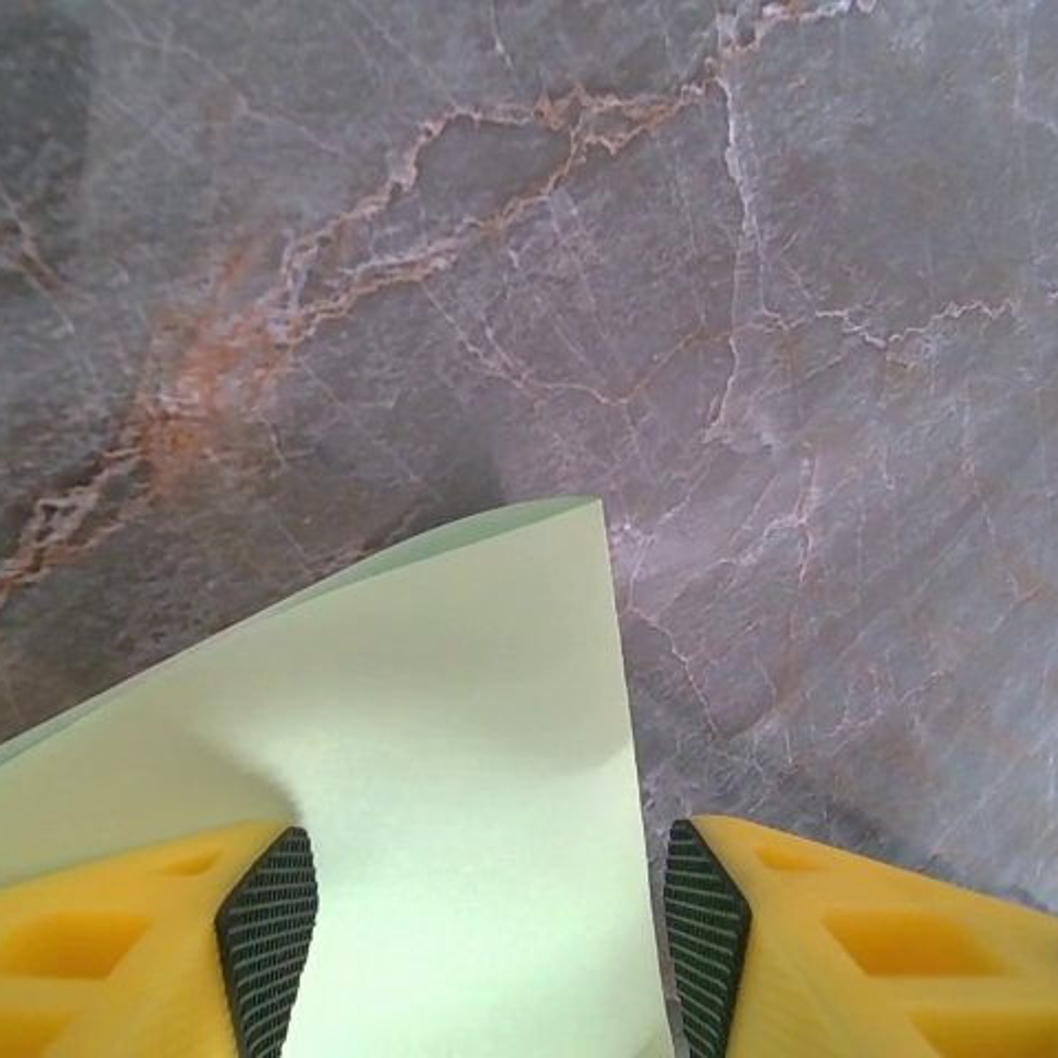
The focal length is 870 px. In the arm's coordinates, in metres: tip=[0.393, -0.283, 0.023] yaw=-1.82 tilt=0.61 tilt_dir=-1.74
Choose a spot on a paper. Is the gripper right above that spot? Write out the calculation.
Paper: at (424, 710)
Where the gripper would land: (438, 806)
Error right in the picture ≈ -0.002 m
Error up in the picture ≈ 0.014 m
Picture right, in the arm's axes = (cos(yaw), sin(yaw)) = (cos(-1.82), sin(-1.82)) = (-0.247, -0.969)
Picture up, in the arm's axes = (-sin(yaw), cos(yaw)) = (0.969, -0.247)
Move = error right × picture right + error up × picture up = -0.002 × (-0.247, -0.969) + 0.014 × (0.969, -0.247) = (0.014, -0.002) m
Target = tip + move = (0.393, -0.283) + (0.014, -0.002) = (0.407, -0.285) m
Distance to move = √(0.014² + (-0.002)²) = 0.014 m
Lined up (within 0.02 m)? 0.014 < 0.02, so yes
